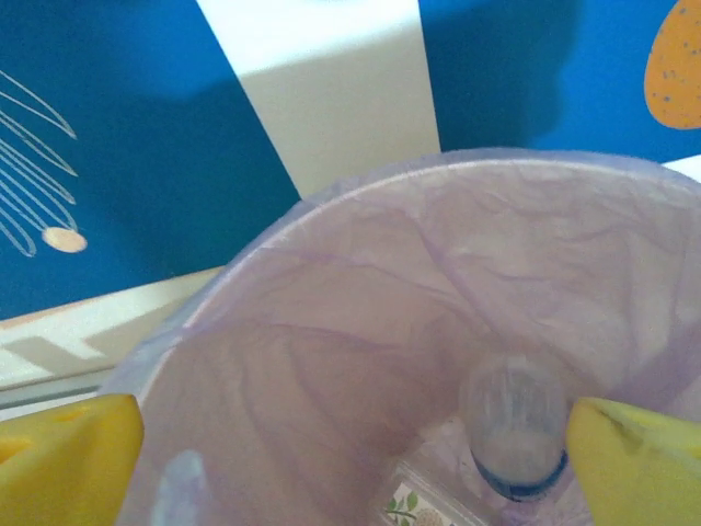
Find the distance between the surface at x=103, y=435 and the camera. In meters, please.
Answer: About 0.082 m.
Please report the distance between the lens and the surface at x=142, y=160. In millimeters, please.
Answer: About 332 mm.
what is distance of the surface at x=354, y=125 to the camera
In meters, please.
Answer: About 0.319 m.
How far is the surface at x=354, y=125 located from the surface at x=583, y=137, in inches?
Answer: About 7.2 in.
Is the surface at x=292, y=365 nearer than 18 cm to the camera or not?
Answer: No.
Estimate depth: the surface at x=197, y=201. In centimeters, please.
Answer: About 37.0 cm.
